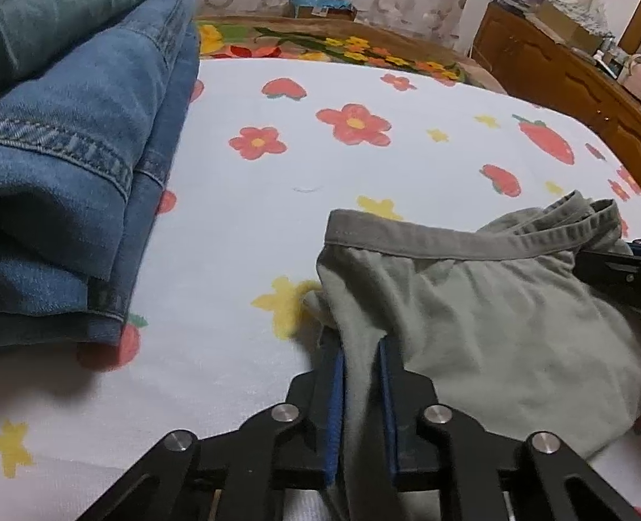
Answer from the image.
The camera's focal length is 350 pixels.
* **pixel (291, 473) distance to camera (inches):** 2.6
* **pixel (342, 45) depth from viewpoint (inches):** 37.4
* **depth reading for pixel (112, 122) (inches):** 3.7
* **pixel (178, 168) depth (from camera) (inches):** 7.0
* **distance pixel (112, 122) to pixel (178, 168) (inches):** 3.2
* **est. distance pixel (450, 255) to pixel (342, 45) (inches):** 41.1
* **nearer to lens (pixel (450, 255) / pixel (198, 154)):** pixel (450, 255)
